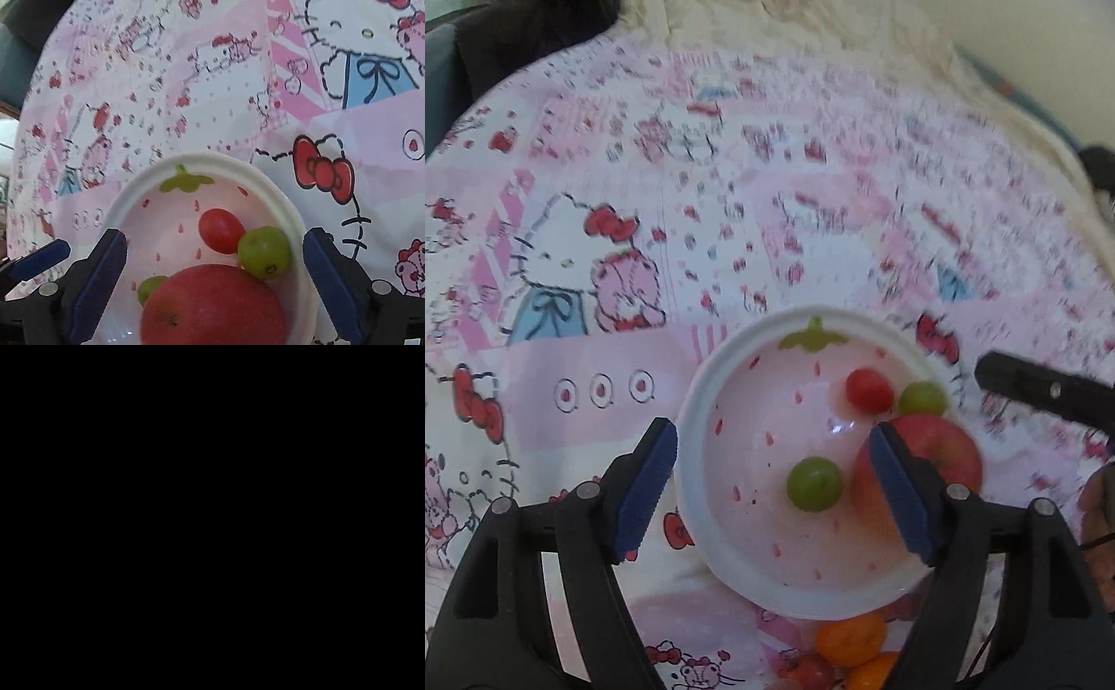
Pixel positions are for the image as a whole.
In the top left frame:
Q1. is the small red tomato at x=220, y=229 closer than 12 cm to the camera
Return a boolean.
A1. false

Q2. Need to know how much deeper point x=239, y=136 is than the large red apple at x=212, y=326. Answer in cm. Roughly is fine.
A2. 8

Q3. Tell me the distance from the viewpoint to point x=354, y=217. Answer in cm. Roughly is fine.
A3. 14

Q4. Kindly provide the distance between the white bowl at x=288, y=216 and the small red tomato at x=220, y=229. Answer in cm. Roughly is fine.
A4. 5

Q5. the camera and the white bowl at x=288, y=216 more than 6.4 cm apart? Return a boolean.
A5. true

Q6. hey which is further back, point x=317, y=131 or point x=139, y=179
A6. point x=139, y=179

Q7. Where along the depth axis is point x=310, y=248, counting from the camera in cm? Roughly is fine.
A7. 11

